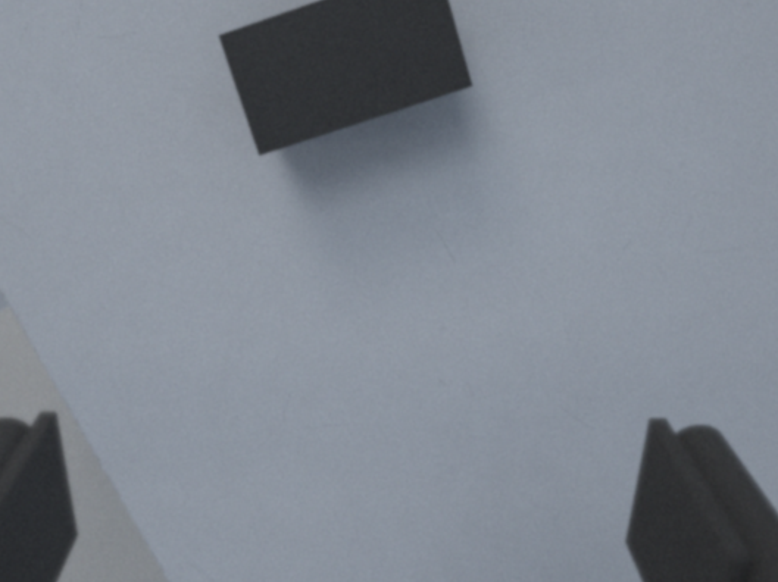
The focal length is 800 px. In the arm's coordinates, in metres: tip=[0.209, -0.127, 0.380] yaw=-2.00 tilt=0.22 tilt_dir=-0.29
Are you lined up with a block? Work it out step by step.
Block: pixel (347, 58)
Spot straight below the gripper: (371, 193)
Offset right in the image ≈ -0.010 m
Offset up in the image ≈ 0.055 m
Image right, in the arm's axes = (cos(yaw), sin(yaw)) = (cos(-2.00), sin(-2.00)) = (-0.416, -0.909)
Image up, in the arm's axes = (-sin(yaw), cos(yaw)) = (0.909, -0.416)
Move = offset right × image right + offset up × image up = -0.010 × (-0.416, -0.909) + 0.055 × (0.909, -0.416) = (0.054, -0.014) m
Goal = tip + move = (0.209, -0.127) + (0.054, -0.014) = (0.263, -0.141) m
Length of the move = √(0.054² + (-0.014)²) = 0.056 m
Lined up (within 0.02 m)? 0.056 ≥ 0.02, so no
